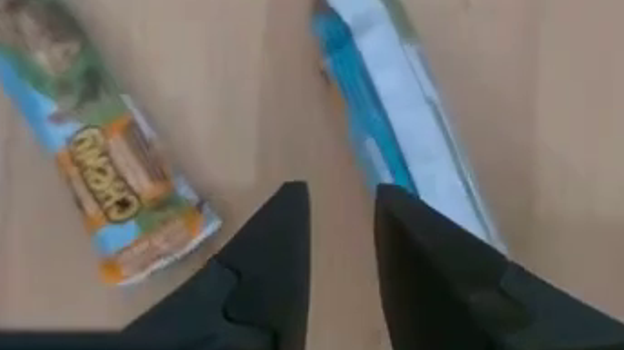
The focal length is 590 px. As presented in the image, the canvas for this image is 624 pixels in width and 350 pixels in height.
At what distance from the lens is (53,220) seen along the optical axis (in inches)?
8.65

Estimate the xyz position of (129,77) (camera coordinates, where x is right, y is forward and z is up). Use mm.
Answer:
(-68, 215, 36)

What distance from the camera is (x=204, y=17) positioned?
21.1cm

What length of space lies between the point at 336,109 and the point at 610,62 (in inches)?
3.63

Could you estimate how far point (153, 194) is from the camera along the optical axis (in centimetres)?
19.9

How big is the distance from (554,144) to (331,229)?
80mm

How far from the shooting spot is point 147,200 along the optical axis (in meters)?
0.198

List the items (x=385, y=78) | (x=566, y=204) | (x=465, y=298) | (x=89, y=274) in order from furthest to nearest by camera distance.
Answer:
(x=89, y=274)
(x=566, y=204)
(x=385, y=78)
(x=465, y=298)

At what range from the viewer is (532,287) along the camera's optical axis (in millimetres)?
70

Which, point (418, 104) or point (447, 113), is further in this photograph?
point (447, 113)

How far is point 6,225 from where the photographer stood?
22.2cm

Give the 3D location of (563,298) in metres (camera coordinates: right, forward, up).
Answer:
(0.028, 0.068, -0.013)

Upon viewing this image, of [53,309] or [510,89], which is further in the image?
[53,309]

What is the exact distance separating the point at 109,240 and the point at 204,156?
0.141 feet

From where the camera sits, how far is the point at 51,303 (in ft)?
0.723

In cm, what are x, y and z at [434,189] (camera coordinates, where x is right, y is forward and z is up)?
(3.6, 17.7, -0.4)

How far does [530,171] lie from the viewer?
0.199 meters

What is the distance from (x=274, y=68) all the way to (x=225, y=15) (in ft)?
0.088

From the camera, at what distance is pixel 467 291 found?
2.83 inches

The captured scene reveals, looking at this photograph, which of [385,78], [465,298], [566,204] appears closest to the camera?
[465,298]

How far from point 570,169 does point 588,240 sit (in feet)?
0.077

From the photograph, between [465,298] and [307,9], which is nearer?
[465,298]
